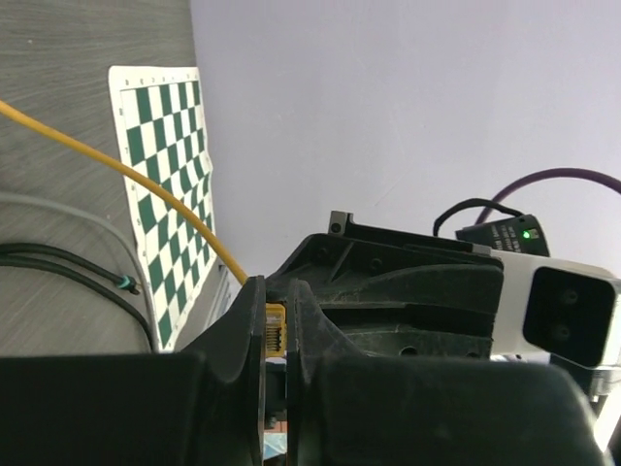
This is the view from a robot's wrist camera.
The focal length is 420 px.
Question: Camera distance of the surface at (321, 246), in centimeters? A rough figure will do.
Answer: 23 cm

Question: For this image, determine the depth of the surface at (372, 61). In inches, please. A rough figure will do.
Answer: 28 in

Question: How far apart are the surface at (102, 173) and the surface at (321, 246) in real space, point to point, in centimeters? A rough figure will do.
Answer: 23 cm

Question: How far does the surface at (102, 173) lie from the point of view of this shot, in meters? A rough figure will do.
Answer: 0.35 m

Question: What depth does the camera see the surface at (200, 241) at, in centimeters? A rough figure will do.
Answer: 67 cm

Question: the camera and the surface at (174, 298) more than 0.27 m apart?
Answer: yes

